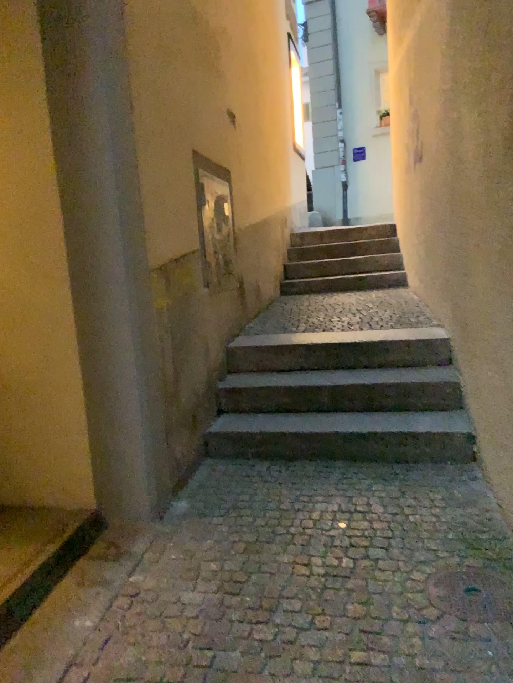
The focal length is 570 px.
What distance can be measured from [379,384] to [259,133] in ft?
8.78

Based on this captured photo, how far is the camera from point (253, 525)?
7.74 feet

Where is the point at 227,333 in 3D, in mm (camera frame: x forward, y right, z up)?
(3764, -187, 3)

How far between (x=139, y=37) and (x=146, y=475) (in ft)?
6.05

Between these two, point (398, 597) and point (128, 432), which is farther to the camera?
point (128, 432)

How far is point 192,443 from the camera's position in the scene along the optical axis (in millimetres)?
2920

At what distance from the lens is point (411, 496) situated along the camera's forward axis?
99.6 inches

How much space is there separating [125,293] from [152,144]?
2.26ft

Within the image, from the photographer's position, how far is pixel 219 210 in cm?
354

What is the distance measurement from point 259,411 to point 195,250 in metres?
1.03

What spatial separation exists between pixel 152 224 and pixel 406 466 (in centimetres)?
170

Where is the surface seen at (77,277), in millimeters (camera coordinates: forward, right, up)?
(2314, -726, 231)

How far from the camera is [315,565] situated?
2035 mm

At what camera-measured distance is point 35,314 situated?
2.38 meters

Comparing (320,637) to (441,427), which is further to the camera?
(441,427)

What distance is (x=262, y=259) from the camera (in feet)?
16.2

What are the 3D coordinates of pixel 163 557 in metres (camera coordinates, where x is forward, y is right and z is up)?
(2.14, -0.35, -0.85)

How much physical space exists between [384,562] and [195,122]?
7.85 feet

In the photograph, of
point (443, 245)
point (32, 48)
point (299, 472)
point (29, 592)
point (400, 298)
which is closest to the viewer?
point (29, 592)

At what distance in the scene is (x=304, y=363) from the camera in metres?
3.60

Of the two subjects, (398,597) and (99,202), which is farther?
(99,202)

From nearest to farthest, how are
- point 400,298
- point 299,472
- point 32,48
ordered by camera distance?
point 32,48 → point 299,472 → point 400,298

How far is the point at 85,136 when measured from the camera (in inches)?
87.4
